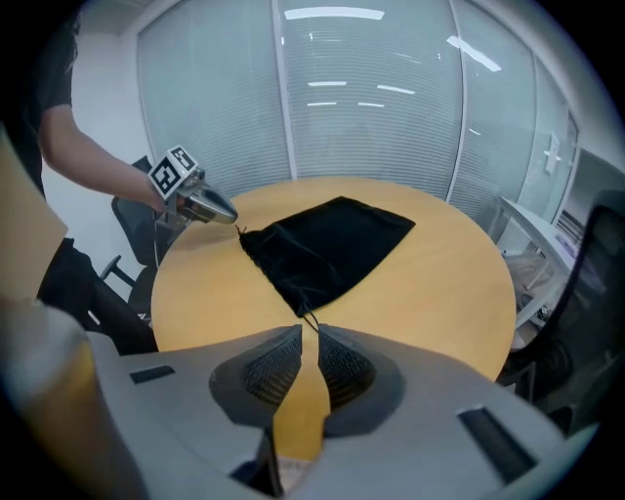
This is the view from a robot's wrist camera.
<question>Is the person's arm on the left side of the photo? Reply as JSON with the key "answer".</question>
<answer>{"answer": "yes"}</answer>
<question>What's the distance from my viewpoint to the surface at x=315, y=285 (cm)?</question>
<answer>Approx. 19.5 cm.</answer>
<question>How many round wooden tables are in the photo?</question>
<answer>There is one round wooden table.</answer>
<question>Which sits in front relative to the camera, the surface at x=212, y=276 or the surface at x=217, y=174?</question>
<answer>The surface at x=212, y=276.</answer>
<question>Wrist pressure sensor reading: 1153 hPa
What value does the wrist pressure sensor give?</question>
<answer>1153 hPa</answer>
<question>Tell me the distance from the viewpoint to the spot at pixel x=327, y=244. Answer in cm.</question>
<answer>Approx. 26.9 cm.</answer>
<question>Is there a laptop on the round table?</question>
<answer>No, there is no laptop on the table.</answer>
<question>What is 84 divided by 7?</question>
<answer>It is 12.</answer>
